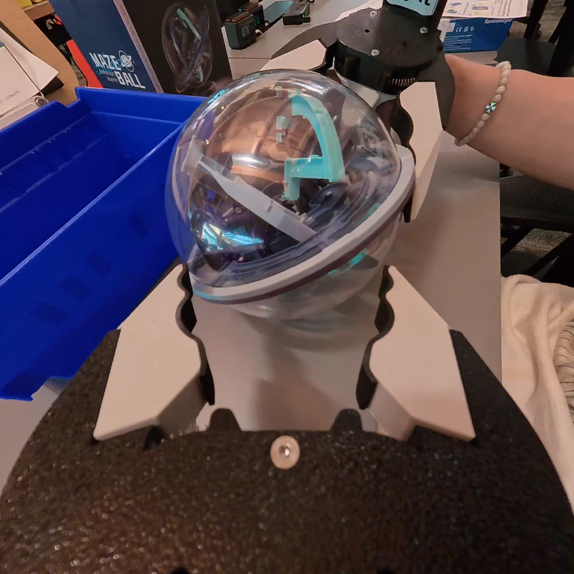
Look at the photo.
Operator: How much farther from the viewer is the point at (39, 16) than the grey table seen at (459, 279)? Tell me briefly.
Robot: I'd say 899 millimetres.
Operator: What's the depth of the white cloth seen at (534, 341) in this frame? Tell me briefly.
Robot: I'd estimate 222 millimetres.
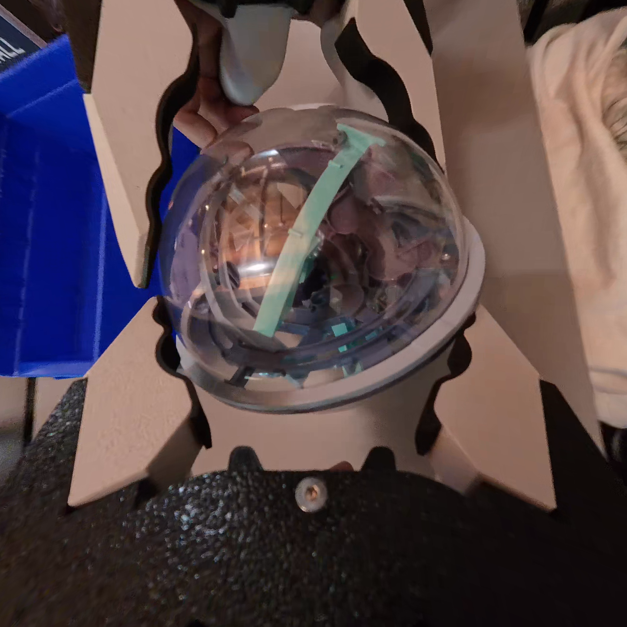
Operator: How much farther from the viewer is the blue bin seen at (51, 237) than the point at (478, 261)? Tell me briefly.
Robot: I'd say 210 millimetres.
Operator: What's the depth of the point at (168, 272) in this frame? Tell me briefly.
Robot: I'd estimate 108 millimetres.
